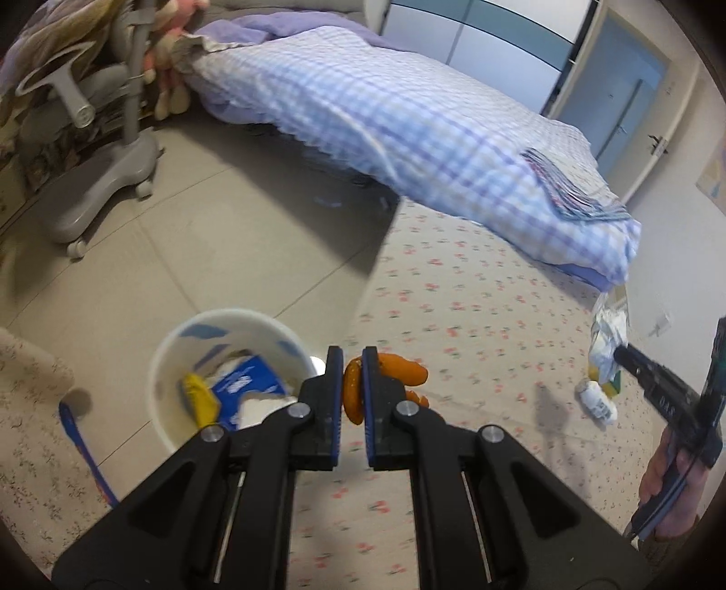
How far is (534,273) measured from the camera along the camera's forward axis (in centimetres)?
41.4

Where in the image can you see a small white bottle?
(597, 402)

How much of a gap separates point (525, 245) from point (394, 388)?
0.459m

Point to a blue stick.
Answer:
(84,449)

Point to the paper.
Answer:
(608, 336)

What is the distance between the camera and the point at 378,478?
21.2 centimetres

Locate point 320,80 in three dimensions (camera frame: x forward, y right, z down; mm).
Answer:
(571, -79, -523)

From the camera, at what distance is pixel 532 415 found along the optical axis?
0.267 metres

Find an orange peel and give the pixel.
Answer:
(390, 370)

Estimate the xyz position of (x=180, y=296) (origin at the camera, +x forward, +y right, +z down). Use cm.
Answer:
(59.4, -41.9, 2.6)

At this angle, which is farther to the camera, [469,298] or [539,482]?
[469,298]

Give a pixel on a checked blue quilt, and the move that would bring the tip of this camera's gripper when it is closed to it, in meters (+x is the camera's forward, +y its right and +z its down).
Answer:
[409,118], offset (0.370, 0.120, -0.382)

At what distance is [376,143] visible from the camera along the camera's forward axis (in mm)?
539

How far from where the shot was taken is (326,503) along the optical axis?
19.4 cm

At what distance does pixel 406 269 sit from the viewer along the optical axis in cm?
36.6

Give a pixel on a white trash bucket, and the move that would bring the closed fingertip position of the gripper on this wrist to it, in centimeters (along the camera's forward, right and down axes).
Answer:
[168, 363], offset (11.1, -19.4, 4.8)

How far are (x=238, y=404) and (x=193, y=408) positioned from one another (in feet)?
0.190

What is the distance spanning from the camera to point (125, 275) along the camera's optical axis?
22.75 inches

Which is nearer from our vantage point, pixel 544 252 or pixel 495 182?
pixel 544 252

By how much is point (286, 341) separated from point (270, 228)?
0.554 metres

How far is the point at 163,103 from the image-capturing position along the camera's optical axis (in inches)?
35.63

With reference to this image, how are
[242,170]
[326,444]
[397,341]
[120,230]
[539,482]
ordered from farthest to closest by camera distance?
1. [242,170]
2. [120,230]
3. [397,341]
4. [326,444]
5. [539,482]

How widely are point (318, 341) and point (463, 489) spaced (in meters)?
0.589
